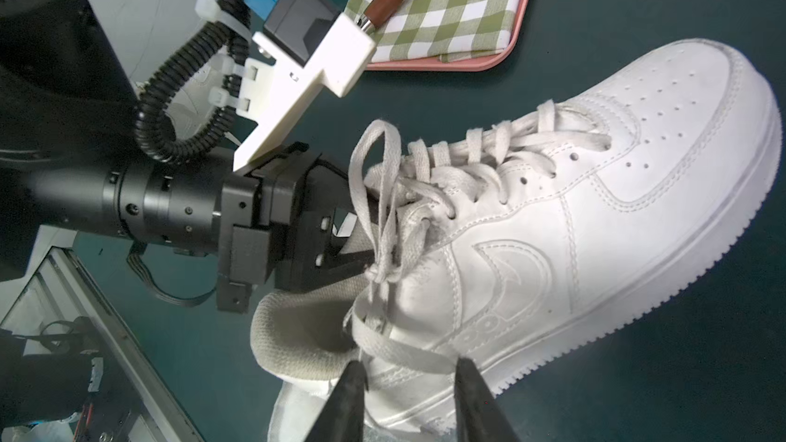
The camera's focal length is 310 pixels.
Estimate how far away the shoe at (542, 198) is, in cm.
14.2
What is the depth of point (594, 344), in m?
0.205
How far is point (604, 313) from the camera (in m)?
0.146
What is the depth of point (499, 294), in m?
0.146
